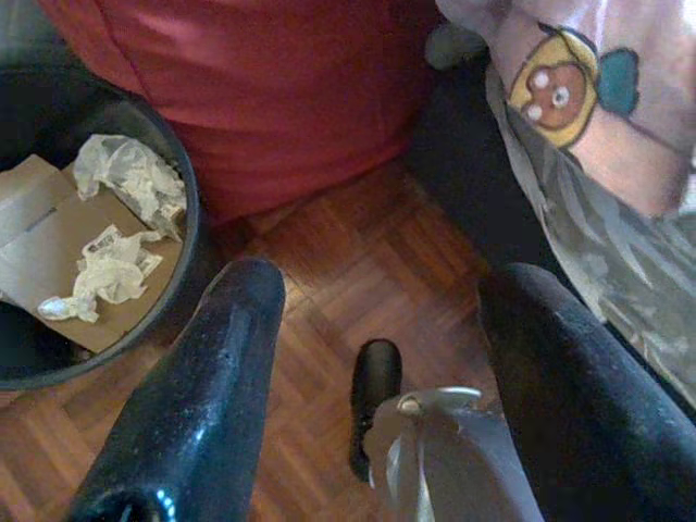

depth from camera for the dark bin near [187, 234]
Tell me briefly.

Roughly 42.2 cm.

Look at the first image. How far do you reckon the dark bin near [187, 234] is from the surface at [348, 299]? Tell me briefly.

I'd say 31.4 cm.

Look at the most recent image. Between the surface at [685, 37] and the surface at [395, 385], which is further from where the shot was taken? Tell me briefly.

The surface at [395, 385] is the farther one.

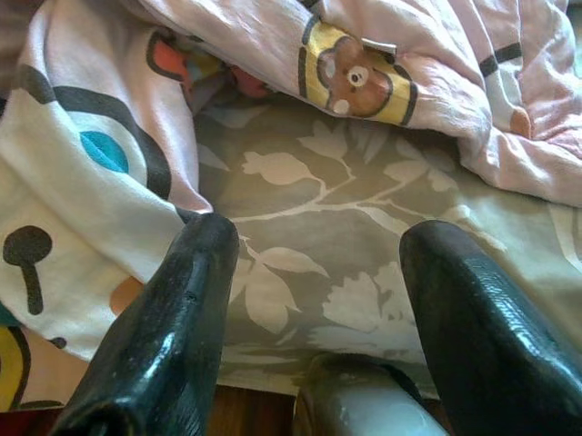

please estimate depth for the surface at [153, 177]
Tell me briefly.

Close to 16.5 cm.

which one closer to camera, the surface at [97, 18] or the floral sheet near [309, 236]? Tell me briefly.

The surface at [97, 18] is nearer the lens.

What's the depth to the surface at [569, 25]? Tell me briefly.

I'd estimate 26.0 cm.

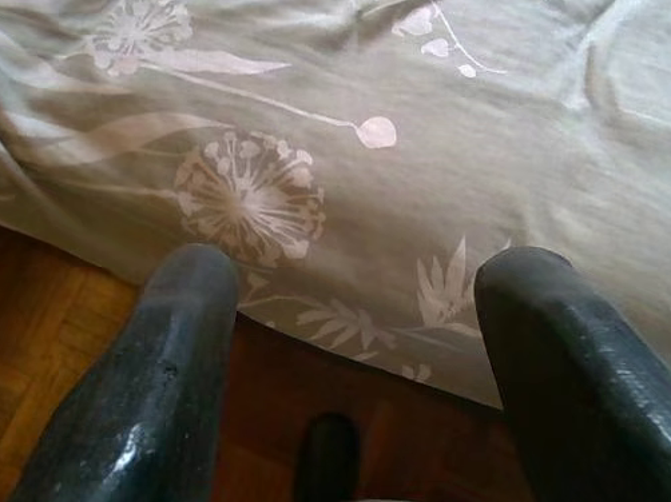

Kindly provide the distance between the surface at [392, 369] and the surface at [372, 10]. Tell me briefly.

About 23.6 cm, straight-line.

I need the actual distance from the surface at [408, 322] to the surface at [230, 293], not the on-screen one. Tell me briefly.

It's about 23.8 cm.

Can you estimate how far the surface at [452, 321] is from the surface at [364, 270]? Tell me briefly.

Around 5.8 cm.

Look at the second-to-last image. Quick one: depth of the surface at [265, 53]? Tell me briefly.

Maybe 19.0 cm.

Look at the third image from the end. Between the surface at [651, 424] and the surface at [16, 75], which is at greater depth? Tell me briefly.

The surface at [16, 75].

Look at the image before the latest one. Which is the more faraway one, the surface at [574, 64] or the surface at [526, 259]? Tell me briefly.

The surface at [574, 64], I'd say.

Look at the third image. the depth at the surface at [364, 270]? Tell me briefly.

Depth: 30.6 cm.

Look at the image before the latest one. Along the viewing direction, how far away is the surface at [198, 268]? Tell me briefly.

Roughly 7.1 cm from the viewpoint.

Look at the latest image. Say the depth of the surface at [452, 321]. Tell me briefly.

I'd estimate 30.7 cm.

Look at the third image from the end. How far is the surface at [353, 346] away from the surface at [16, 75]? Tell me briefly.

They're about 51.9 cm apart.

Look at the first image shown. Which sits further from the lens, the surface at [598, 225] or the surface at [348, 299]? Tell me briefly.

Looks like the surface at [348, 299].

